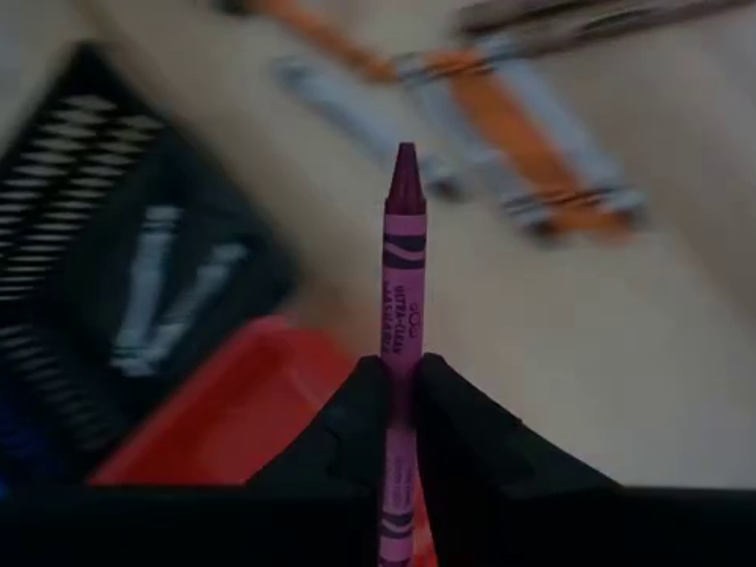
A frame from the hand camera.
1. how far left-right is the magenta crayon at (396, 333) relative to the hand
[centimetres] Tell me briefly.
About 0.3 cm left.
